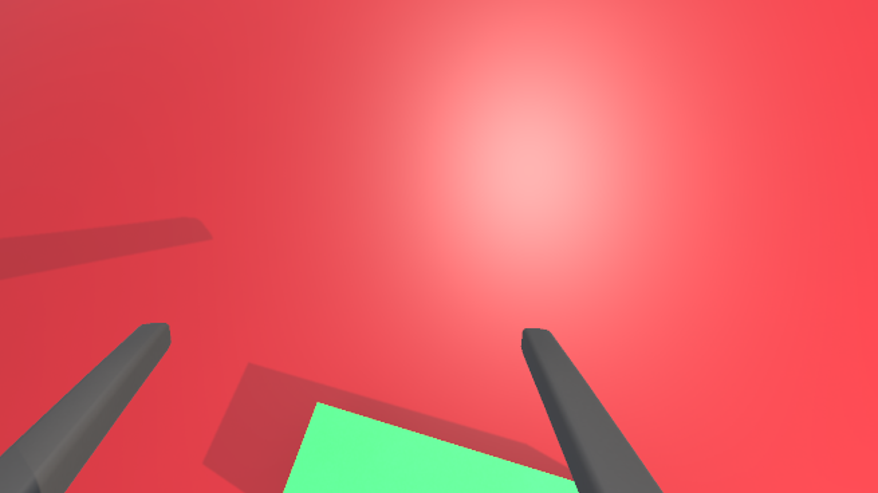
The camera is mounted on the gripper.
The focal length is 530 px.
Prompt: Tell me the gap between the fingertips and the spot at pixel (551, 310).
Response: Around 102 millimeters.

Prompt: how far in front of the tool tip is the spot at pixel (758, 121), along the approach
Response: Around 114 millimeters.

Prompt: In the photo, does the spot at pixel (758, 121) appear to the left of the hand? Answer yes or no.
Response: No.

